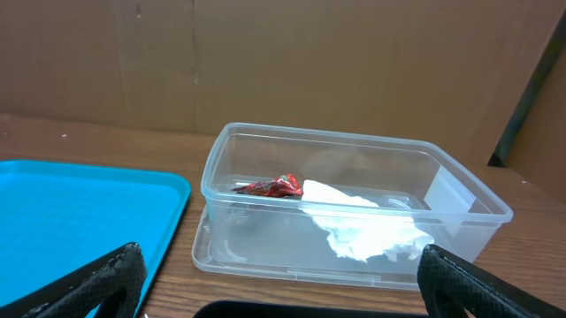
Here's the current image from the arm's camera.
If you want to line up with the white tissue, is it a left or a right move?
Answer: right
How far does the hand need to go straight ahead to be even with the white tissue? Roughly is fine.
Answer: 17 centimeters
